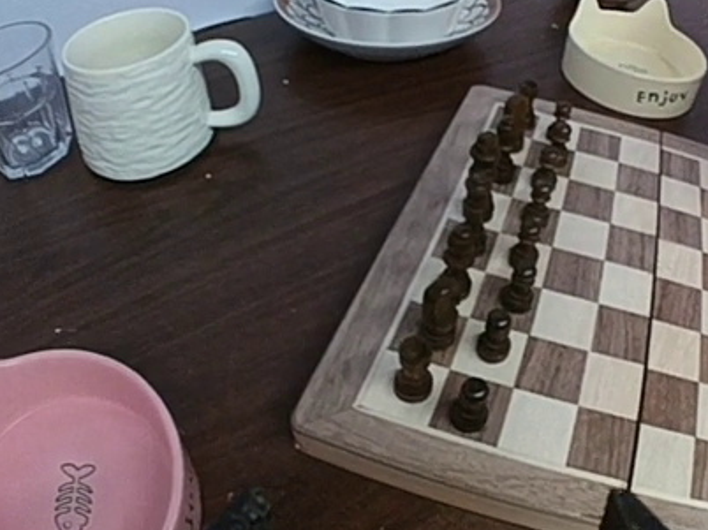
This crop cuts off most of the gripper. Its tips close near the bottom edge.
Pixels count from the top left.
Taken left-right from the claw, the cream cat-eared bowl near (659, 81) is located seven inches to the right.
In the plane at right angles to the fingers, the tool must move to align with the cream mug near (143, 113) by seven inches to the left and zero inches up.
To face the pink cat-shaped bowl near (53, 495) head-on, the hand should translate seven inches to the left and four inches down.
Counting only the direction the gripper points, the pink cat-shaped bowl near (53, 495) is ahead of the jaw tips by three inches.
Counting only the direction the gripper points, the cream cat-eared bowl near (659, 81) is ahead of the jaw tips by fifteen inches.
